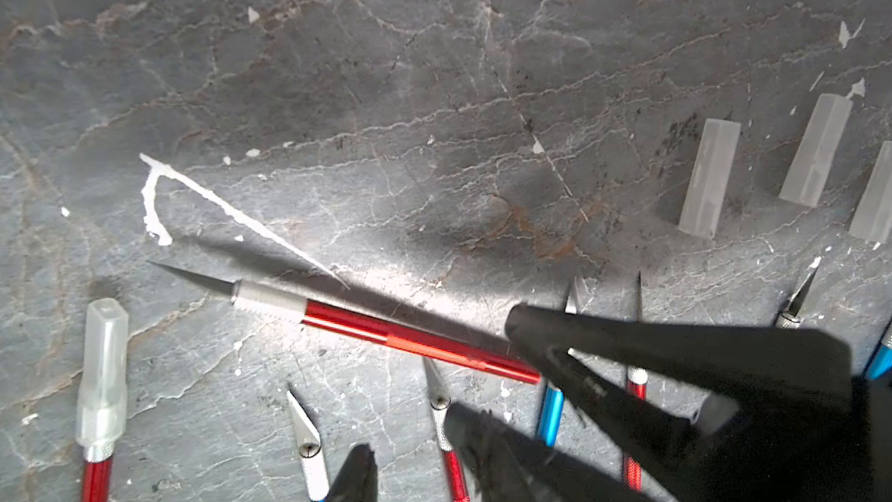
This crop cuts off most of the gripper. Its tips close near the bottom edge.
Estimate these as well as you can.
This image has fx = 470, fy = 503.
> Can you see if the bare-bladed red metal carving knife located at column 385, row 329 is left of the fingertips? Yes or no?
Yes
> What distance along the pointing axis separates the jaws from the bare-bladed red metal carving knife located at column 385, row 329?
~2.4 inches
